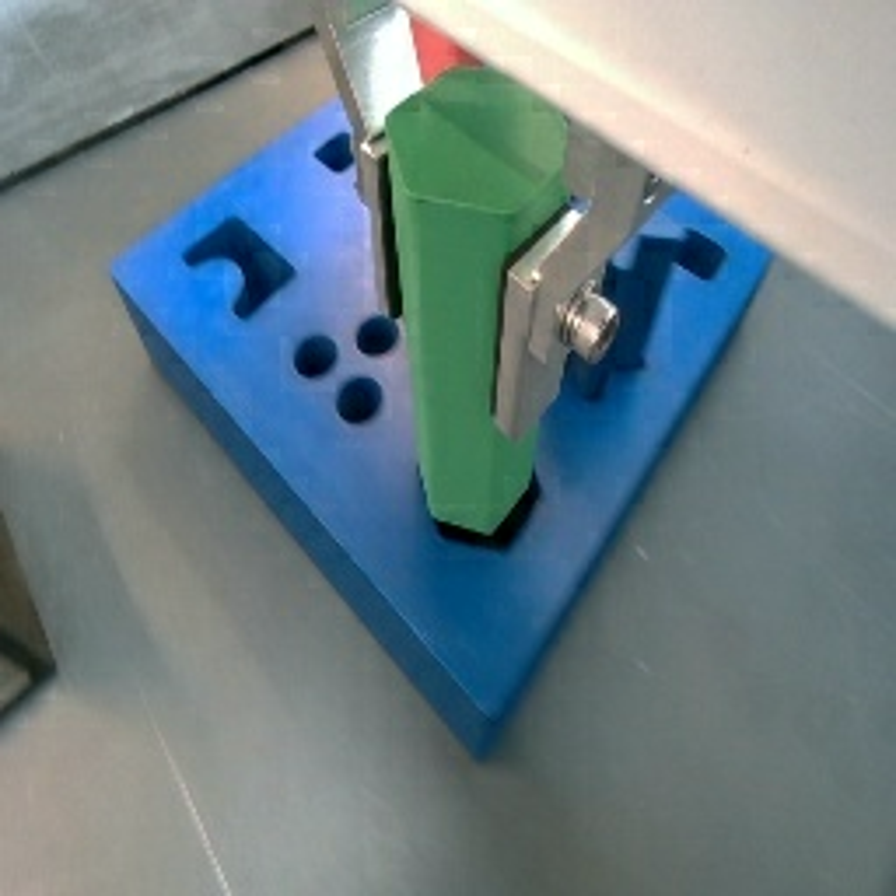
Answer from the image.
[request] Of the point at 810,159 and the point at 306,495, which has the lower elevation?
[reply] The point at 306,495.
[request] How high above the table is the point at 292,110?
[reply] 0.0 cm.
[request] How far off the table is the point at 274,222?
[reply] 4.9 cm.
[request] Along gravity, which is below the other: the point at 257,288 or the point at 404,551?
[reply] The point at 257,288.
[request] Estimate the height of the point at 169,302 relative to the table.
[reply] 4.9 cm.
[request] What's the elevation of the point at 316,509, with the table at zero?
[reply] 5.0 cm.
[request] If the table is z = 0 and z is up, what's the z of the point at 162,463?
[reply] 0.0 cm.
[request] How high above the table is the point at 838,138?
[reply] 18.4 cm.
